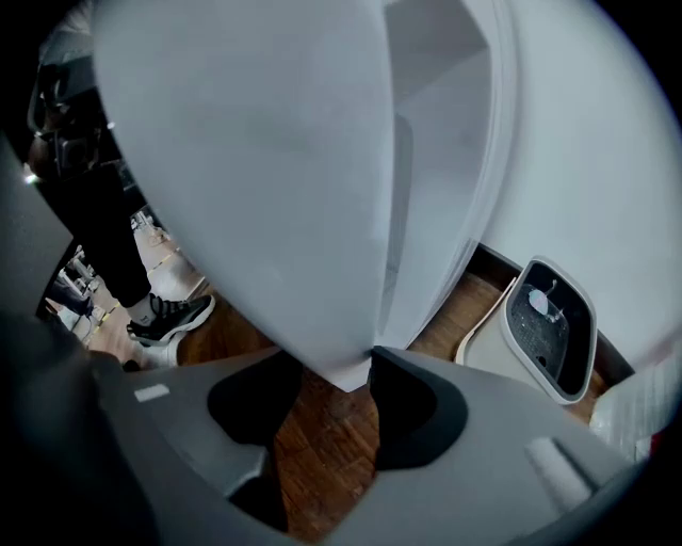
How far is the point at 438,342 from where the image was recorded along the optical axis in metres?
0.290

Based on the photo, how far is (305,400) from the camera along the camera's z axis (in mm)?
255

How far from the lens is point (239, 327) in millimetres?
394

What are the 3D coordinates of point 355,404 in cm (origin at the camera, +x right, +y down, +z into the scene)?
(2.8, 24.9, 24.2)

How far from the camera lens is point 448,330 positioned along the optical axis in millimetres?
304

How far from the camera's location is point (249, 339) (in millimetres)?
366

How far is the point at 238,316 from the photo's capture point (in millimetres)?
423

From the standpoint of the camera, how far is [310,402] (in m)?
0.252

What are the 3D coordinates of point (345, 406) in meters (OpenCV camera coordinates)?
(0.010, 0.253, 0.241)

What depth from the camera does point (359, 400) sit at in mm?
246

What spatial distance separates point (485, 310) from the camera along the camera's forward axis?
31.2cm
